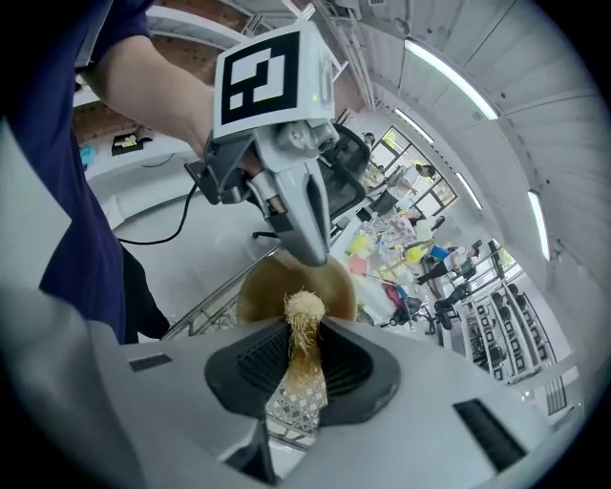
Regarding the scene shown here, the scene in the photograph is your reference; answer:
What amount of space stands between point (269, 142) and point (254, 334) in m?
0.113

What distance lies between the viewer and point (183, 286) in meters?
0.792

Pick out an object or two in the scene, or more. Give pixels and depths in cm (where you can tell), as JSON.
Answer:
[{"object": "scrubber", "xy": [303, 310], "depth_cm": 9.5}, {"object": "black cable", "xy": [163, 241]}]

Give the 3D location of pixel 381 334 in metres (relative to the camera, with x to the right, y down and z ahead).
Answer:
(0.041, 0.049, 0.066)

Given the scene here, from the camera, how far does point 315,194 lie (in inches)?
5.86

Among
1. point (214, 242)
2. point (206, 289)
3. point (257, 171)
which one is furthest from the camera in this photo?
point (214, 242)

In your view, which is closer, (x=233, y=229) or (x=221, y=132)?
(x=221, y=132)

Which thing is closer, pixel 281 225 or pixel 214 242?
pixel 281 225

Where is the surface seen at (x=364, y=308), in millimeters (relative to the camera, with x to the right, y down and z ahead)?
(288, 323, 663)

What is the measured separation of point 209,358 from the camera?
43 mm

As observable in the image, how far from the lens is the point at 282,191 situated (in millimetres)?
96

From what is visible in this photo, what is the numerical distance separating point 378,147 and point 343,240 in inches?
186.64

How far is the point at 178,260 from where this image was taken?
847 mm

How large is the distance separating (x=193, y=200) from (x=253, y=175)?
153.0 centimetres

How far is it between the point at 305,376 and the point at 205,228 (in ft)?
4.447

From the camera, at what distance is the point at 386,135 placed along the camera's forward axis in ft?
11.474

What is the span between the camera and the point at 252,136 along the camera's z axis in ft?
0.222

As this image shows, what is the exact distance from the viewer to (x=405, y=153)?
140.09 inches
